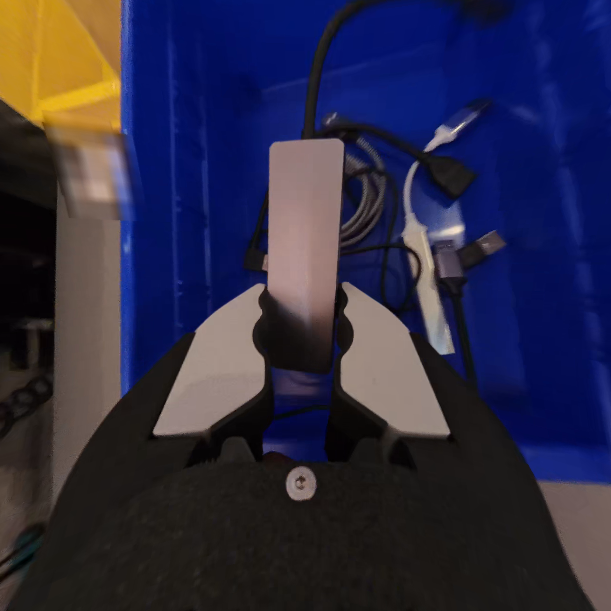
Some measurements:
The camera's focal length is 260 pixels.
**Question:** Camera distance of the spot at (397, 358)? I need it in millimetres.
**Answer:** Roughly 82 millimetres

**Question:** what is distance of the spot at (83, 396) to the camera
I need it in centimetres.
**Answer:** Roughly 24.0 centimetres

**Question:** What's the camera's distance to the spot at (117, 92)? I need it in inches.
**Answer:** Roughly 7.5 inches

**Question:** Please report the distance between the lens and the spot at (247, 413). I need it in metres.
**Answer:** Roughly 0.068 metres

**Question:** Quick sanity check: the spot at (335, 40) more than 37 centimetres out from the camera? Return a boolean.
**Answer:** False

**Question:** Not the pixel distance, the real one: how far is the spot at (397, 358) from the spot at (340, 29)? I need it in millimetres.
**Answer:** Roughly 232 millimetres

